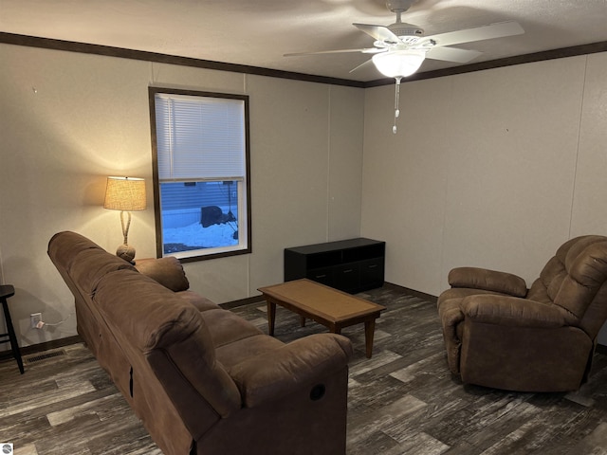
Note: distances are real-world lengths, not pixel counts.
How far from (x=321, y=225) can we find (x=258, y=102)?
5.14 feet

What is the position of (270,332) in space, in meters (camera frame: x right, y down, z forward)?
(-0.29, 0.92, 4.02)

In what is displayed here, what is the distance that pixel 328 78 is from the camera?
5.09m

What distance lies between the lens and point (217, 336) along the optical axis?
275 centimetres

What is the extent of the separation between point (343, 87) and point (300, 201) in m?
1.41

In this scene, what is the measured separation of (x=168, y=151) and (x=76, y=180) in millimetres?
835

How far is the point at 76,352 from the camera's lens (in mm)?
3672

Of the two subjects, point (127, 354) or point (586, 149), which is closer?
point (127, 354)

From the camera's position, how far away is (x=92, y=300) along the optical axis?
2.08 metres

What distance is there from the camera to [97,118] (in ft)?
12.3

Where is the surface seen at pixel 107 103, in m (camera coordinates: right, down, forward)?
(-1.61, -1.02, 3.77)

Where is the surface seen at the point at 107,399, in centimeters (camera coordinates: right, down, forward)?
(-127, 111, 297)

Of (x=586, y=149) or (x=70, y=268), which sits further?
(x=586, y=149)

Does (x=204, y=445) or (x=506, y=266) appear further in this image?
(x=506, y=266)

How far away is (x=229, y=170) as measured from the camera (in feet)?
15.0

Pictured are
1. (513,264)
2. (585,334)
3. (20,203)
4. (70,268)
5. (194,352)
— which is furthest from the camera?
(513,264)

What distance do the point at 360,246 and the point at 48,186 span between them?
3164 millimetres

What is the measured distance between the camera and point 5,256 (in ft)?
11.4

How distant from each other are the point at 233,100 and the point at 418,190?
85.3 inches

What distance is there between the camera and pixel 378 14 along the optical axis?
287 cm

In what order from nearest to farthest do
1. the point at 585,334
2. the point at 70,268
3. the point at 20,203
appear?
1. the point at 70,268
2. the point at 585,334
3. the point at 20,203

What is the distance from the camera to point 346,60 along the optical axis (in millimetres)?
4168

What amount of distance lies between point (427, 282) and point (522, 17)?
2895mm
